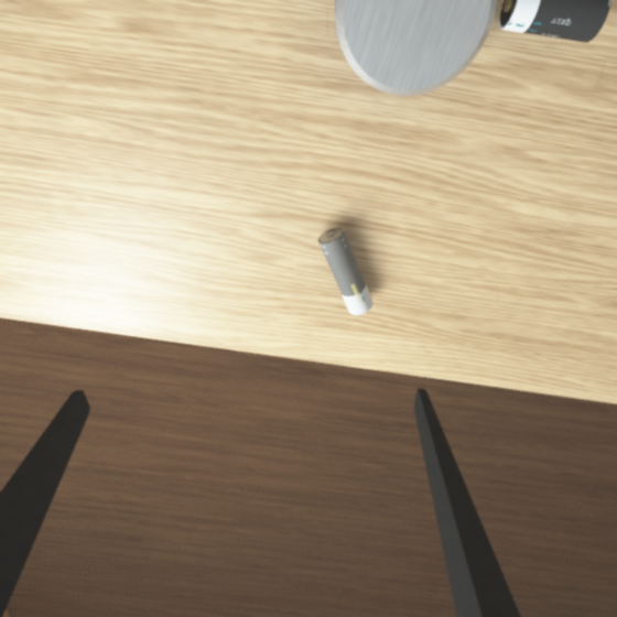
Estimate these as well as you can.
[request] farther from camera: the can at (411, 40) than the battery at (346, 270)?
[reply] no
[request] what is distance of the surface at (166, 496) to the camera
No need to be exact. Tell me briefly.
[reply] That's 71 in.
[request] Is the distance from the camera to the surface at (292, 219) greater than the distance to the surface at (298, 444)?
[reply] no
